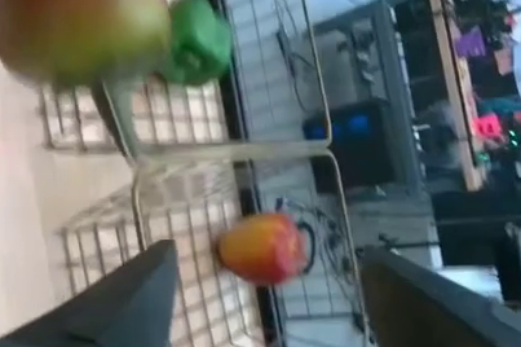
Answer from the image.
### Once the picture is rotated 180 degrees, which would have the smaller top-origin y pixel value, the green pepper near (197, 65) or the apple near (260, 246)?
the apple

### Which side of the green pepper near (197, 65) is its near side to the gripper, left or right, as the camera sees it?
right

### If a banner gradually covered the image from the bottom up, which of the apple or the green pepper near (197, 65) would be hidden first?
the apple

